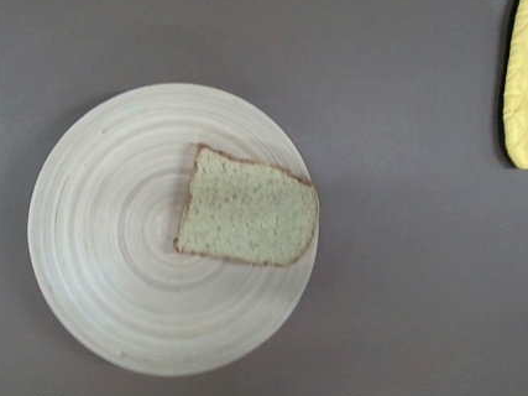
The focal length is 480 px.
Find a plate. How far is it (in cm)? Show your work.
Pixel: (153, 309)
Edge pixels: (151, 85), (190, 372)
Apparent span = √((190 − 151)² + (372 − 85)²) = 290 px
Actual span ≈ 31.9 cm
Depth = focal length × actual span / apparent span = 480 × 31.9 / 290 = 52.8 cm
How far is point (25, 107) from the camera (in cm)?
46.9
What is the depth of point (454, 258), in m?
0.644
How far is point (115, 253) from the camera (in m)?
0.507
